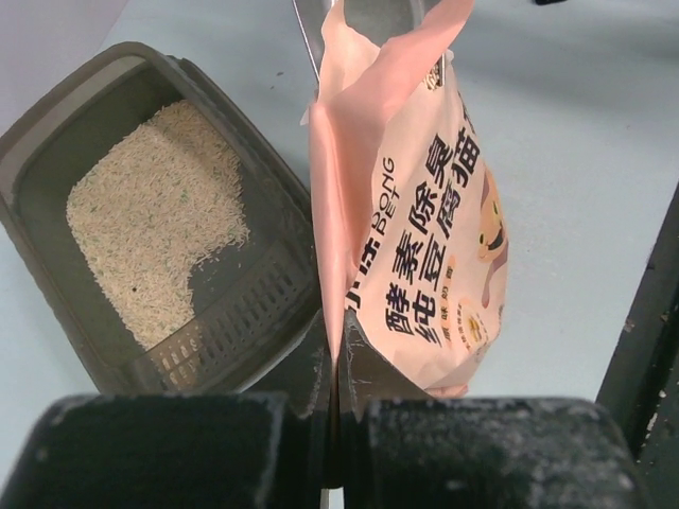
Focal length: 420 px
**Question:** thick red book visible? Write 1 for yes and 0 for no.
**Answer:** 0

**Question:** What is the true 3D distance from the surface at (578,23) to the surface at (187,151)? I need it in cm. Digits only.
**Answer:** 45.2

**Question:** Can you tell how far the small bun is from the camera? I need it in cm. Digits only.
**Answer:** not in view

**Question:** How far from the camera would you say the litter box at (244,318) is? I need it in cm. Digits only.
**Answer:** 35.4

